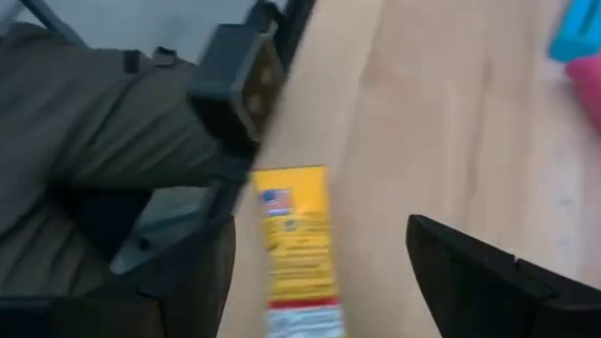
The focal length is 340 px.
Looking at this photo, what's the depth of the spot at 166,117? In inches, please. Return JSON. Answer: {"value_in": 15.7}
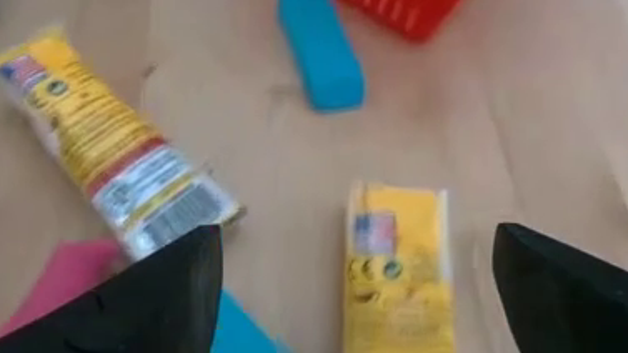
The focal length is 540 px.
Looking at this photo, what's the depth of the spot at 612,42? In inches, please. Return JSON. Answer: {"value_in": 10.4}
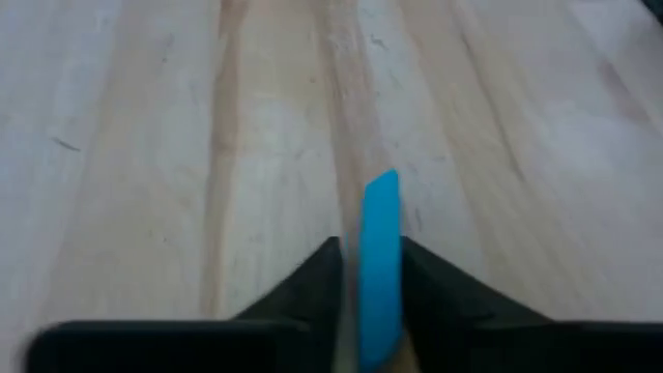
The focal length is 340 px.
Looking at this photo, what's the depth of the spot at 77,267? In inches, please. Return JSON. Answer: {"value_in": 3.4}
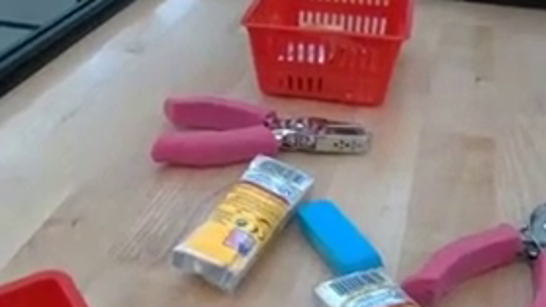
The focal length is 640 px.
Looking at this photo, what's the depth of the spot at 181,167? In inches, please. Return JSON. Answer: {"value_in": 15.1}
